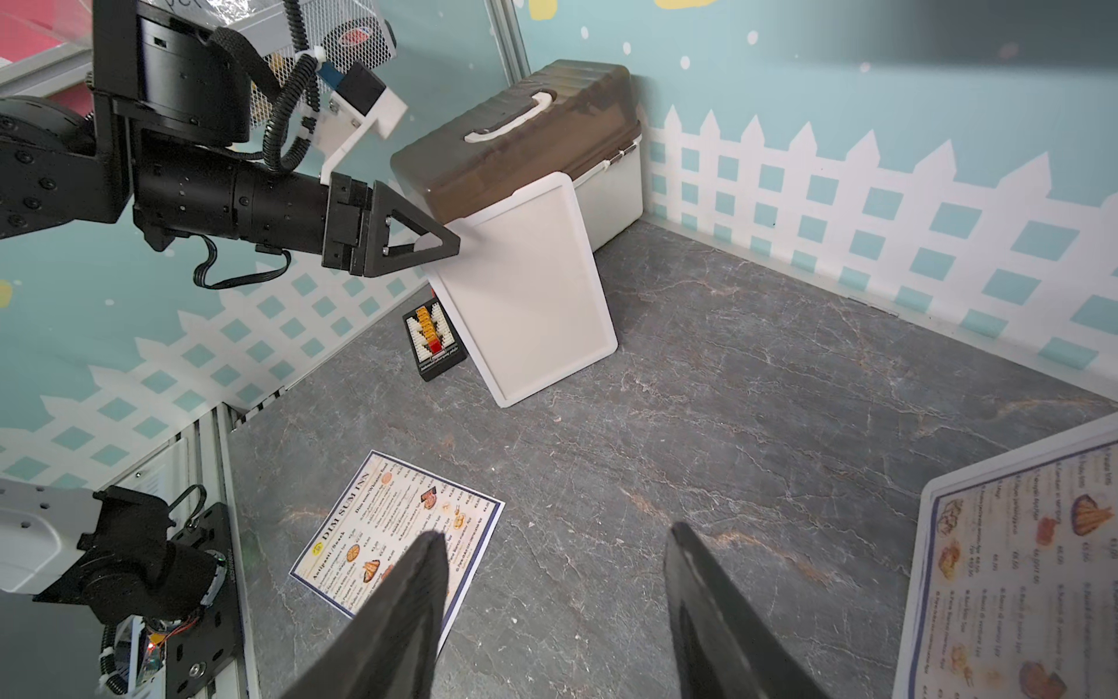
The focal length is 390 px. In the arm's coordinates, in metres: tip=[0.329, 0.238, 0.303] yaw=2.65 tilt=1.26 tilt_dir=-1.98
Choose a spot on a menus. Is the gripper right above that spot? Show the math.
Menus: pixel (399, 532)
Spot straight below the gripper: (645, 696)
Gap right in the picture ≈ -0.246 m
Gap up in the picture ≈ 0.131 m
Picture right, in the arm's axes = (cos(yaw), sin(yaw)) = (cos(2.65), sin(2.65)) = (-0.882, 0.472)
Picture up, in the arm's axes = (-sin(yaw), cos(yaw)) = (-0.472, -0.882)
Move = gap right × picture right + gap up × picture up = -0.246 × (-0.882, 0.472) + 0.131 × (-0.472, -0.882) = (0.155, -0.232) m
New position = tip + move = (0.329, 0.238) + (0.155, -0.232) = (0.484, 0.006) m
Distance to move = √(0.155² + (-0.232)²) = 0.279 m
Lined up (within 0.02 m)? 0.279 ≥ 0.02, so no
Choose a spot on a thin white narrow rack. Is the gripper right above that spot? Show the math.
Thin white narrow rack: pixel (531, 290)
Spot straight below the gripper: (645, 696)
Gap right in the picture ≈ -0.062 m
Gap up in the picture ≈ 0.304 m
Picture right, in the arm's axes = (cos(yaw), sin(yaw)) = (cos(2.65), sin(2.65)) = (-0.882, 0.472)
Picture up, in the arm's axes = (-sin(yaw), cos(yaw)) = (-0.472, -0.882)
Move = gap right × picture right + gap up × picture up = -0.062 × (-0.882, 0.472) + 0.304 × (-0.472, -0.882) = (-0.089, -0.297) m
New position = tip + move = (0.329, 0.238) + (-0.089, -0.297) = (0.240, -0.059) m
Distance to move = √((-0.089)² + (-0.297)²) = 0.310 m
Lined up (within 0.02 m)? 0.310 ≥ 0.02, so no
